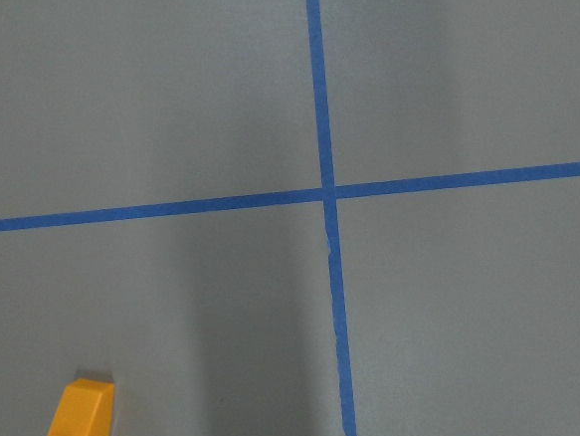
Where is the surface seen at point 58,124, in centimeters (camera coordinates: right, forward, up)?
(-19.0, 38.1, 7.6)

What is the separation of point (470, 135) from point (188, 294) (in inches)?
9.70

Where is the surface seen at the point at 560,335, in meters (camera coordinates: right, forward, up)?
(0.196, 0.328, -0.085)

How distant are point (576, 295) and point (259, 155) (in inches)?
10.02

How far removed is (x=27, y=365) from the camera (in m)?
0.385

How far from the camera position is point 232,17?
361 mm

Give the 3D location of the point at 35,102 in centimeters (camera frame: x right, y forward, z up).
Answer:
(-21.0, 38.3, 9.6)

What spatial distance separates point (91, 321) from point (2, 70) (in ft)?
0.729

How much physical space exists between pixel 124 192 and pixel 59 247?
0.072m

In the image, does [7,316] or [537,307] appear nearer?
[537,307]

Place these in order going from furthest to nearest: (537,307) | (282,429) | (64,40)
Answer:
(64,40) → (282,429) → (537,307)

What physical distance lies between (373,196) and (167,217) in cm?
16.3

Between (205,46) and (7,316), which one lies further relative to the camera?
(7,316)

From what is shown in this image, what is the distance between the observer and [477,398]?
0.336 metres

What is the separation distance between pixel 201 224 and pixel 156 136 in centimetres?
7.9

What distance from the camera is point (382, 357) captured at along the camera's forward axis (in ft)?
1.134

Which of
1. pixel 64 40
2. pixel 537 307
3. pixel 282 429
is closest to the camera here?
pixel 537 307

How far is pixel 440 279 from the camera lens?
340mm

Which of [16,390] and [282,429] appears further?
[16,390]

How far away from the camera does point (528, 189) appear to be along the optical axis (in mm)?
331

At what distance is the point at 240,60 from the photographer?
36.0cm

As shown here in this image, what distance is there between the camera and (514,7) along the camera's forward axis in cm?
33.2

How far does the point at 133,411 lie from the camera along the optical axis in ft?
1.222
